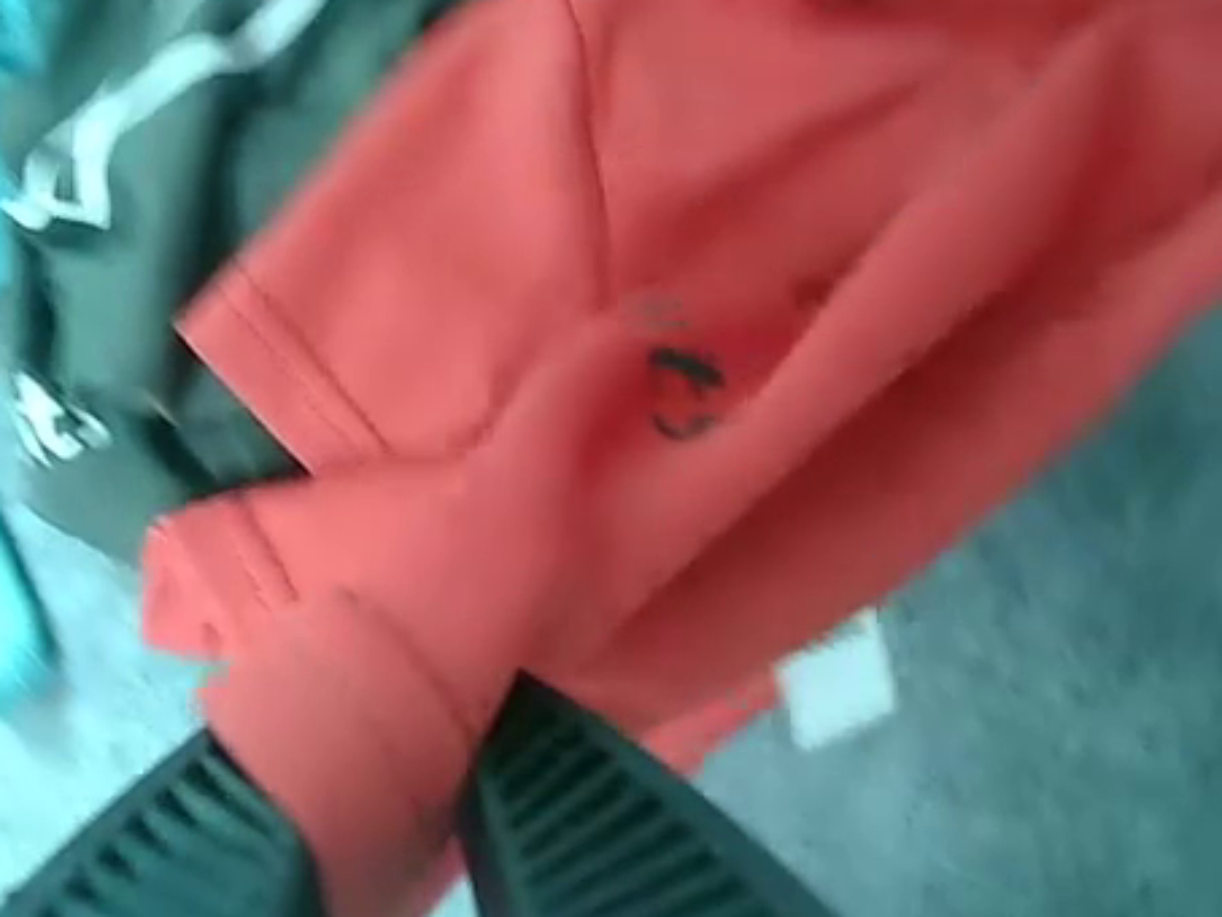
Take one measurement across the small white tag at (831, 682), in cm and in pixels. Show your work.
Real size ≈ 2.3 cm
Edges: (783, 699), (891, 663)
Apparent size = sqrt((891 - 783)^2 + (699 - 663)^2) = 114 px
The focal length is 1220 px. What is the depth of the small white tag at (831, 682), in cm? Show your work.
Distance from the camera = focal length * real size / apparent size = 1220 * 2.3 / 114 = 24.6 cm
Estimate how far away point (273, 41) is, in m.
0.229
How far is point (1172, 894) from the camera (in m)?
0.246
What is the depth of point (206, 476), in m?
0.237
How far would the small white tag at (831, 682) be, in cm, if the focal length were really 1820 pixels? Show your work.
Distance from the camera = focal length * real size / apparent size = 1820 * 2.3 / 114 = 36.7 cm
